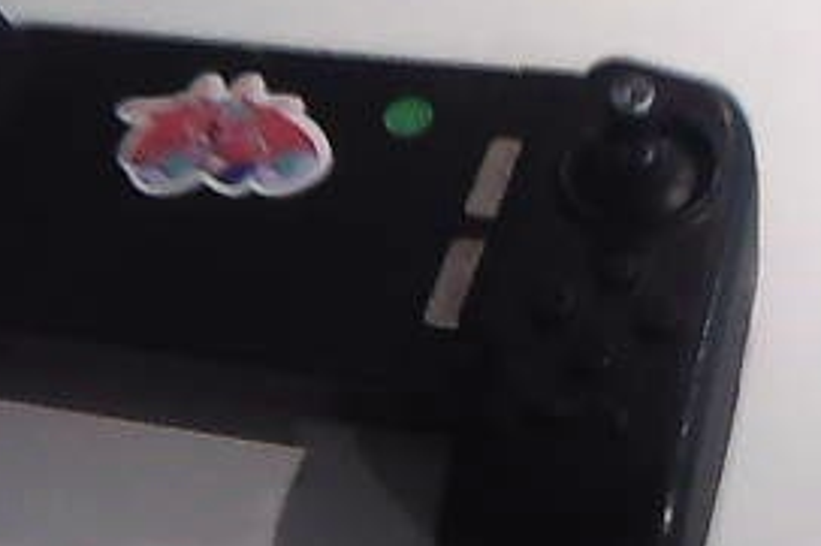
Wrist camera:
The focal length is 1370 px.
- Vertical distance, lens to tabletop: 22.7 centimetres
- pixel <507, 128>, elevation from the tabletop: 2.8 centimetres
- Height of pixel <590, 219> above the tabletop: 3.7 centimetres
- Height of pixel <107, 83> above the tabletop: 2.9 centimetres
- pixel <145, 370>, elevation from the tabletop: 1.8 centimetres
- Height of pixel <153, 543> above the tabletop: 0.0 centimetres
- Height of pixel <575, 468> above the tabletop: 3.4 centimetres
